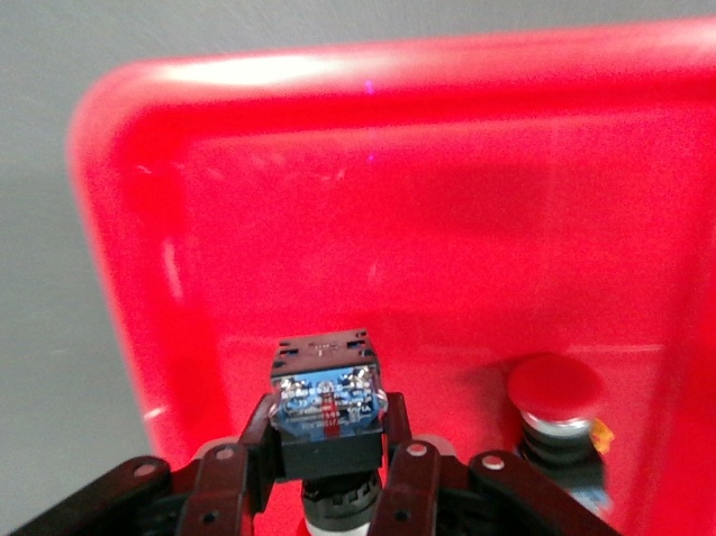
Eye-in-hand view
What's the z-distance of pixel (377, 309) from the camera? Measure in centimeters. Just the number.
19.0
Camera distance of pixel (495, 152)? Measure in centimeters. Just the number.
16.4
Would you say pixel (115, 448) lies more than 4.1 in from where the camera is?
Yes
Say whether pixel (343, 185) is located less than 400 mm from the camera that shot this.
Yes
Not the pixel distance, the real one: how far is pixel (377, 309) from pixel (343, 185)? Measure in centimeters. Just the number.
5.5
